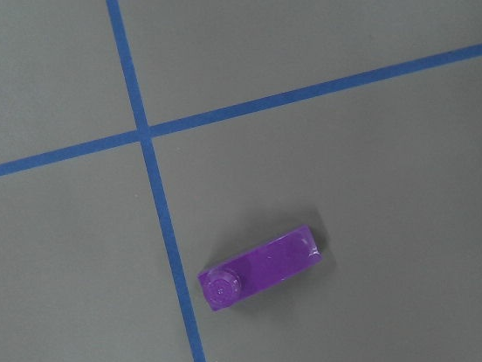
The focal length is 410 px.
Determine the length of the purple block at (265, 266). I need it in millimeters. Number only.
94
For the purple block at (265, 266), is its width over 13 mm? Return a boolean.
true
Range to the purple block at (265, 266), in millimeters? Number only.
301
